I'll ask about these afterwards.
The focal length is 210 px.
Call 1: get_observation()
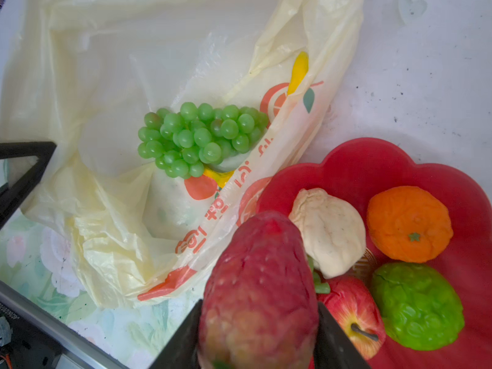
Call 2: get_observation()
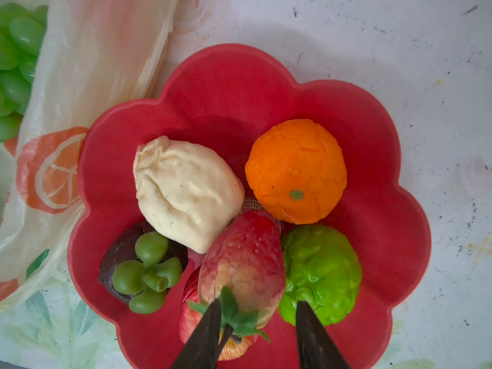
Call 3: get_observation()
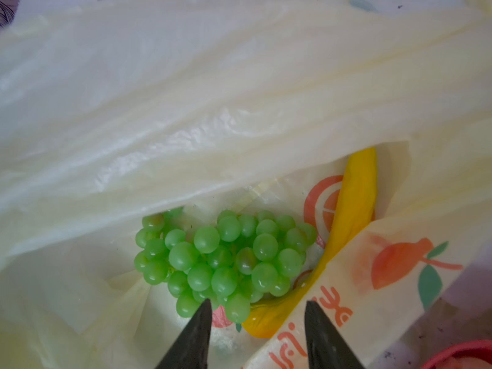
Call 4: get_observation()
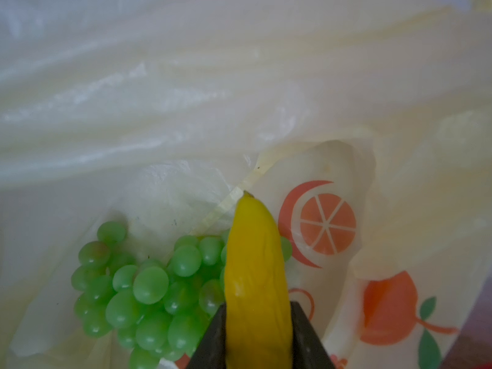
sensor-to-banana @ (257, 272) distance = 7 centimeters
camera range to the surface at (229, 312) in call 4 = 7 centimeters
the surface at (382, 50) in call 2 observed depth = 16 centimeters
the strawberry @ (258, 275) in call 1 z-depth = 8 centimeters
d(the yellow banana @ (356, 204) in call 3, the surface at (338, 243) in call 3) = 3 centimeters
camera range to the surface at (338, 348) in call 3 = 6 centimeters
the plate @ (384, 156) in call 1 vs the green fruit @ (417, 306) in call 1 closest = the green fruit
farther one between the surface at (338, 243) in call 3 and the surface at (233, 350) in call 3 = the surface at (233, 350) in call 3
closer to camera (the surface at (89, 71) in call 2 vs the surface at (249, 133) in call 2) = the surface at (89, 71) in call 2
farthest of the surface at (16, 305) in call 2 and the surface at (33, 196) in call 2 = the surface at (16, 305) in call 2
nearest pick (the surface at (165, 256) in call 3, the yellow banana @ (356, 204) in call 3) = the yellow banana @ (356, 204) in call 3
